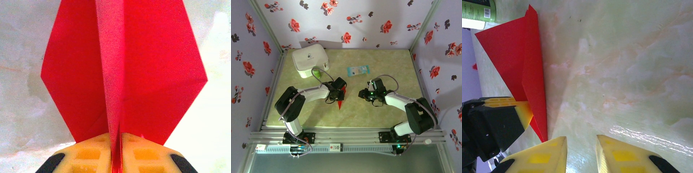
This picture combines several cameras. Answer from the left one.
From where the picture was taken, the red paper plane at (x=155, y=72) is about 9 cm away.
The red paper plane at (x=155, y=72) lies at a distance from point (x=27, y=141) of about 10 cm.
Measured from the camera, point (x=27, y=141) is 10 cm away.
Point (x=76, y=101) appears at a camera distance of 9 cm.
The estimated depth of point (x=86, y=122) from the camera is 10 cm.
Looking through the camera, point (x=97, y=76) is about 9 cm away.
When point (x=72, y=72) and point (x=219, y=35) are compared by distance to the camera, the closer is point (x=72, y=72).
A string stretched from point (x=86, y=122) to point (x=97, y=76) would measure 3 cm.
